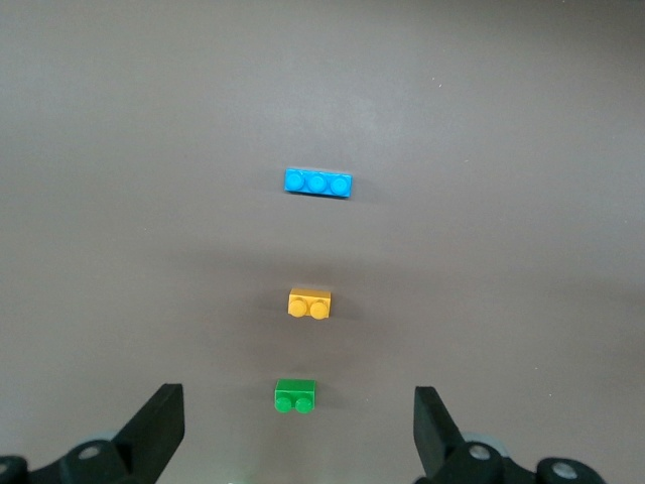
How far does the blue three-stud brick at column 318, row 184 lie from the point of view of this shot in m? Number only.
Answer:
0.550
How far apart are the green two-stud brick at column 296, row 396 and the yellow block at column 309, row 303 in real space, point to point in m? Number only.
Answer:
0.160
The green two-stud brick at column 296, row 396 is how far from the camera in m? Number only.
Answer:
0.624
